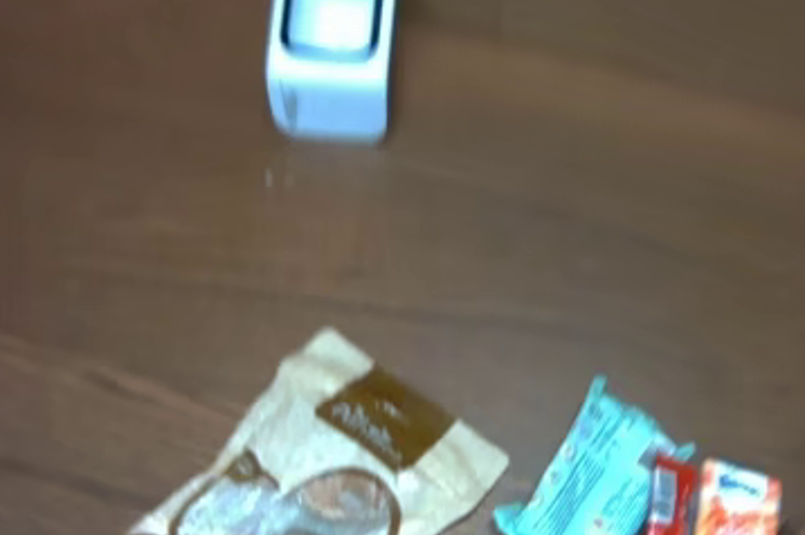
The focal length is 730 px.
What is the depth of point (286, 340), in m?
0.51
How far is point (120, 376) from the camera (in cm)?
49.0
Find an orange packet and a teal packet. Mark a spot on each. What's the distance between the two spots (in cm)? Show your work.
Orange packet: at (738, 495), depth ≈ 45.1 cm
Teal packet: at (570, 531), depth ≈ 43.6 cm
Gap across the image ≈ 10.8 cm
Depth gap = 45.1 − 43.6 = 1.5 cm
Distance = √(gap across the image² + depth gap²) = √(10.8² + 1.5²) = 10.9 cm
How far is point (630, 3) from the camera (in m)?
0.66
